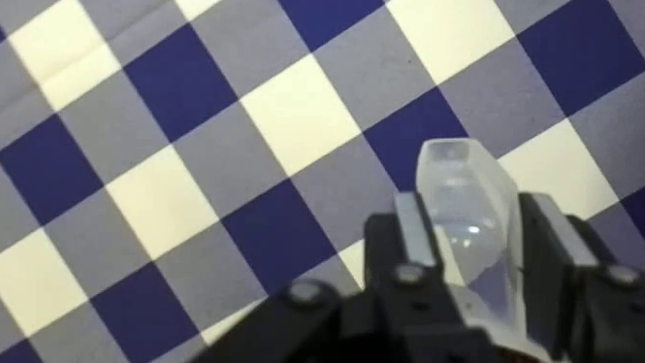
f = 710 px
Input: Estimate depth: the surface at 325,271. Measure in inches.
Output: 13.4 inches
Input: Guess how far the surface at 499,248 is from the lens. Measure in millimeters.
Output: 168 millimeters
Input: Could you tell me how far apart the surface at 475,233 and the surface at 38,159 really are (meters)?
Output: 0.258 meters
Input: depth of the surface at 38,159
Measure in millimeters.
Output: 355 millimeters
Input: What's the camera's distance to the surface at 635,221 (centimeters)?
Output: 31.2 centimeters
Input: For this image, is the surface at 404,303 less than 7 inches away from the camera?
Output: yes
